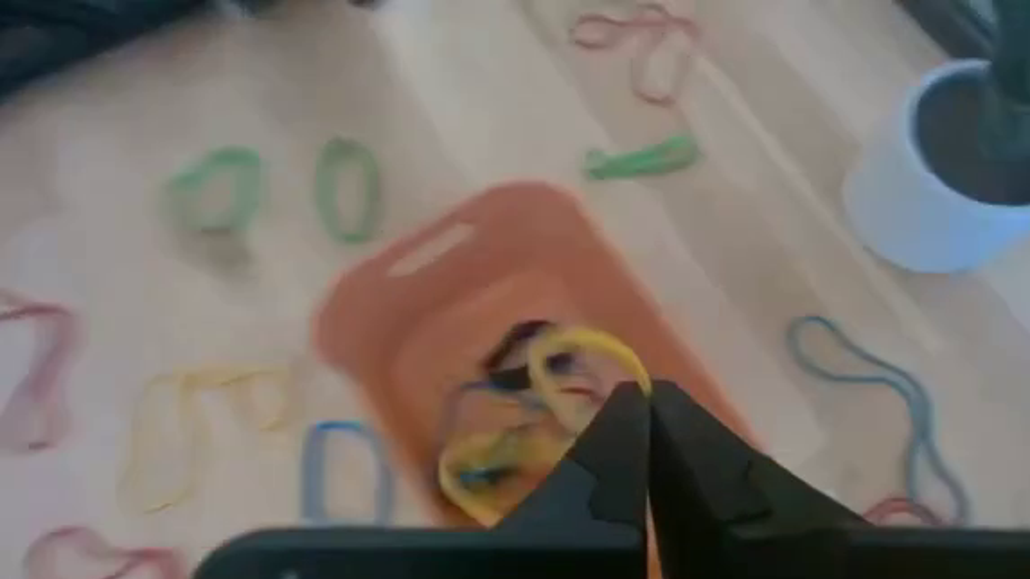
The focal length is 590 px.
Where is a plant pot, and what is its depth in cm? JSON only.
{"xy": [944, 204], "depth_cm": 29.8}
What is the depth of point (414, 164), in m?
0.38
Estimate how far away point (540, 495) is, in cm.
6.6
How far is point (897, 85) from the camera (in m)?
0.40
